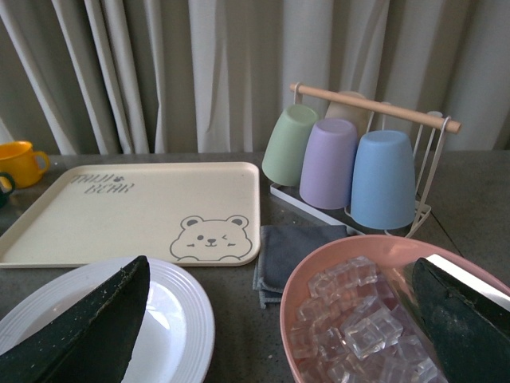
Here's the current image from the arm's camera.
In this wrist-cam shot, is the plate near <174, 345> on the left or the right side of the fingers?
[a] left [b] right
a
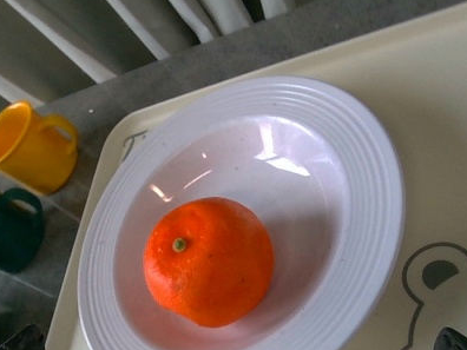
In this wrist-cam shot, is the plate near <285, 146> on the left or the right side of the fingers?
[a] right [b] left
a
